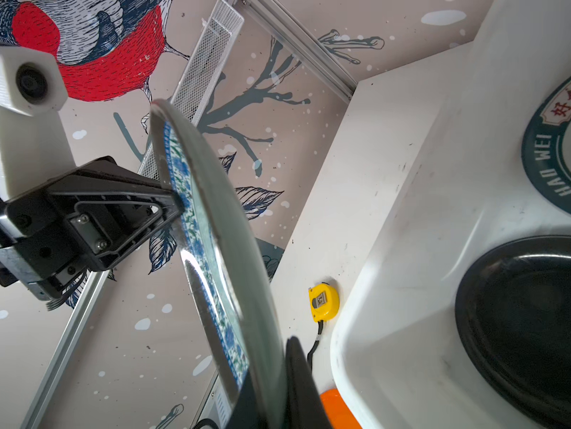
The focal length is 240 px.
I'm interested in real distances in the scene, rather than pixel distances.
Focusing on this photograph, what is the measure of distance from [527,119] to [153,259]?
66.6 centimetres

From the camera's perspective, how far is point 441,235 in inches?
9.97

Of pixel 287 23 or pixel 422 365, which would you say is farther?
pixel 287 23

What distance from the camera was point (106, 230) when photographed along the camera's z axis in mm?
169

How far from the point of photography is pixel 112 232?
6.79 inches

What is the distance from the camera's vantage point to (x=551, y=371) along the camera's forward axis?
0.703 ft

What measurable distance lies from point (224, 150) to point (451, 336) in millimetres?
526

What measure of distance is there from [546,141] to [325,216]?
347mm

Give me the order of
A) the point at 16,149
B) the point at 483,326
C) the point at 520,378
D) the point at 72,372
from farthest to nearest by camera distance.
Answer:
the point at 72,372, the point at 483,326, the point at 520,378, the point at 16,149

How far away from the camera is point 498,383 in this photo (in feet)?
0.75

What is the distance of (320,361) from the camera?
1.363 feet

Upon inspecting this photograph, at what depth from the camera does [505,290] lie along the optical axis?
253mm

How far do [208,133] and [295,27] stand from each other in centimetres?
31.0

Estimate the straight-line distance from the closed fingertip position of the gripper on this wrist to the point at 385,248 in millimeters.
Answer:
166

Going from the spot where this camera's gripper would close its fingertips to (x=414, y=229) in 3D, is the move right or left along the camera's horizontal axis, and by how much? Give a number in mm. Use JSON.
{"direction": "right", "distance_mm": 127}

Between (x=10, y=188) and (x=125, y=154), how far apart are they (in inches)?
15.47

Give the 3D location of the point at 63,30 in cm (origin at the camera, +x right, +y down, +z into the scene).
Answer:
(-39.8, -30.9, 41.2)

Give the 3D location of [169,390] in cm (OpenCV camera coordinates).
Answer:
(-31.1, 44.1, 63.8)

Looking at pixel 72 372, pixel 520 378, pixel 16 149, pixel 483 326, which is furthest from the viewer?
pixel 72 372

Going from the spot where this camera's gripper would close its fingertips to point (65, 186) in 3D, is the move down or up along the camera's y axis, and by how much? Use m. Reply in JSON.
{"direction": "up", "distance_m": 0.066}

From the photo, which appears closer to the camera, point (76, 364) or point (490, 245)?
point (490, 245)

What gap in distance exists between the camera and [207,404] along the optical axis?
25.56 inches

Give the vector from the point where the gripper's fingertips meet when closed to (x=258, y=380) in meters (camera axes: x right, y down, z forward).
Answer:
(-0.003, -0.008, -0.031)

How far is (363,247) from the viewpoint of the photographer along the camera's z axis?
0.43m

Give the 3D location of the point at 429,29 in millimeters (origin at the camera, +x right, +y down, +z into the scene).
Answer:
(257, -310, 434)

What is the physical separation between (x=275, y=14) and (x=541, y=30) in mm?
481

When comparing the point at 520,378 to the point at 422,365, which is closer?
the point at 520,378
